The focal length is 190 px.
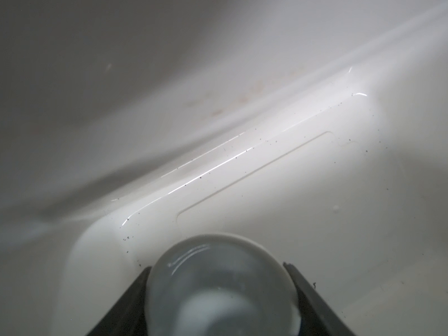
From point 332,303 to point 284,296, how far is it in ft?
0.518

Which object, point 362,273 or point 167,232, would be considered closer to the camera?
point 167,232

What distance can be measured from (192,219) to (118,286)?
3.45 inches

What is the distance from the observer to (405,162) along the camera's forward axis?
20.0cm

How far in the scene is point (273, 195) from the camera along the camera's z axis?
18.2cm

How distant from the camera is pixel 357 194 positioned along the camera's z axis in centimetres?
19.2

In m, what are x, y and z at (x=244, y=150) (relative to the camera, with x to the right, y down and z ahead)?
(0.019, -0.015, 0.178)

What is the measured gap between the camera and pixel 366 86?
0.194 m

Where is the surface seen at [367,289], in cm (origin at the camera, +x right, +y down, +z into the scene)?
(14.4, 11.4, 19.3)

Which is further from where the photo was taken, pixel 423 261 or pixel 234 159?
pixel 423 261

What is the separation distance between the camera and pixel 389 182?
19.6 centimetres

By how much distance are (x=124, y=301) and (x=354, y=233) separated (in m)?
0.207

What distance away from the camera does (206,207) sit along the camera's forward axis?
17.5cm

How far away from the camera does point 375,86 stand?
0.195m

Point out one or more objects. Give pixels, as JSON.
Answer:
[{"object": "round white dish", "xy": [220, 293]}]

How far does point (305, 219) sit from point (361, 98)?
124 millimetres

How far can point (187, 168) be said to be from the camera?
17.4 centimetres

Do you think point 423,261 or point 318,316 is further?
point 423,261
